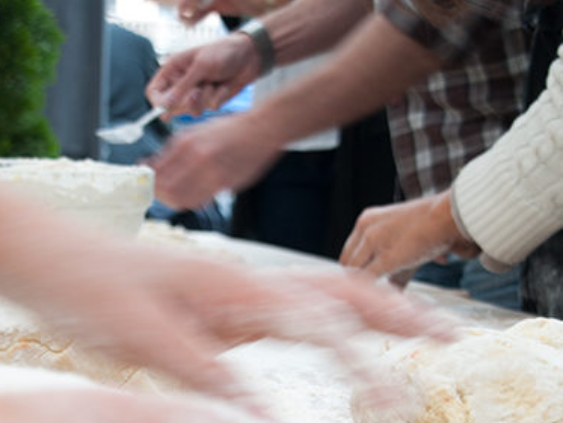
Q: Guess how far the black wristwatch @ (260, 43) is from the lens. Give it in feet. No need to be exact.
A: 5
